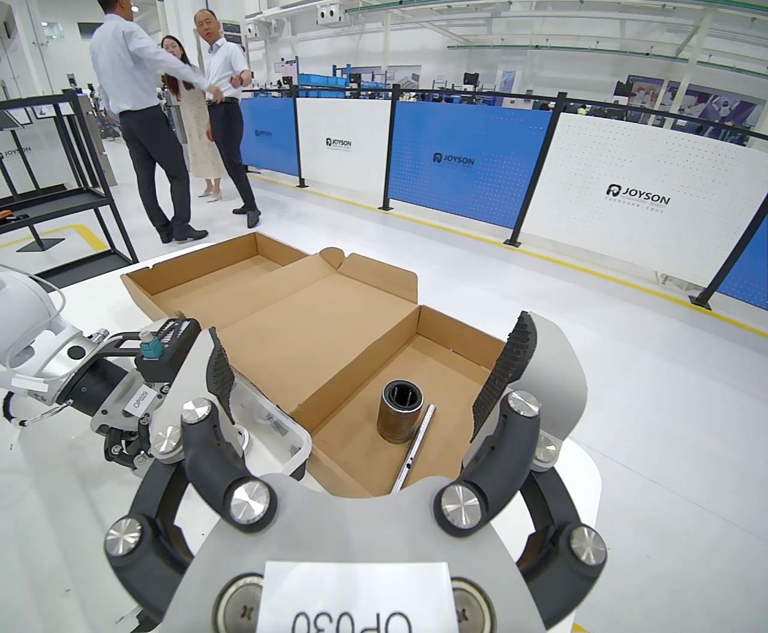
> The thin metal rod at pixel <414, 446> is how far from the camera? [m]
Around 0.363 metres.
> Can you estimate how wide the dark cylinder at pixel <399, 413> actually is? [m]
Around 0.050 metres.
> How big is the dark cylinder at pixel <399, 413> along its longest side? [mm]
Around 82 millimetres.
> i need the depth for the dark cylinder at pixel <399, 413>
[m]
Around 0.339 metres.
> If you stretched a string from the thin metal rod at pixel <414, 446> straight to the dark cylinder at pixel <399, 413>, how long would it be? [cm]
Around 6.1 centimetres.
